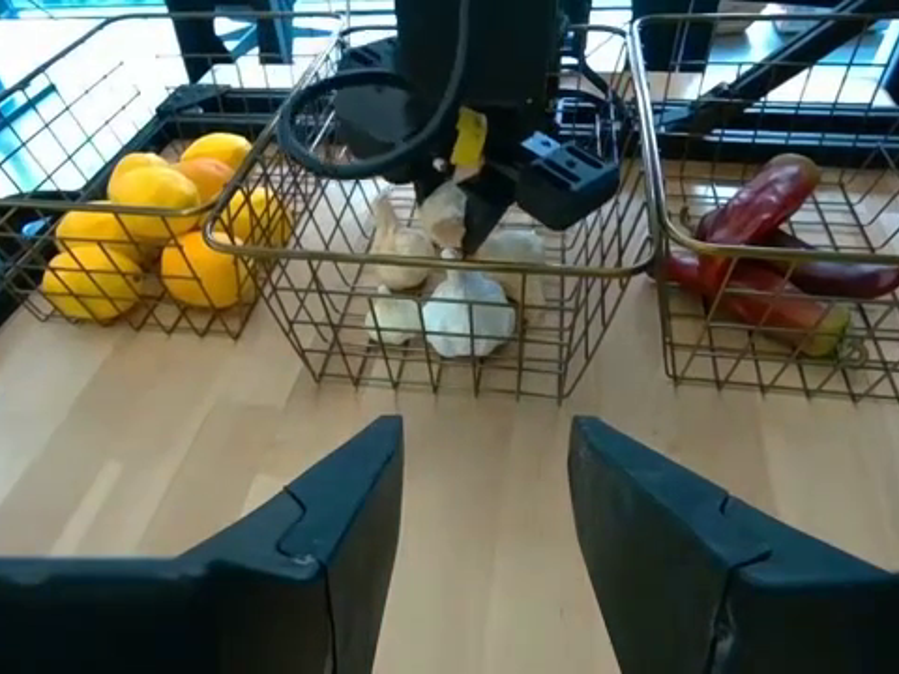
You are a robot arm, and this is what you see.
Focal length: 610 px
False or true: from the camera, it is false that the garlic bulb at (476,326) is right of the lemon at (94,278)?
A. true
B. false
B
If the lemon is towed to the left on screen, is it being pulled toward the garlic bulb?
A. no
B. yes
A
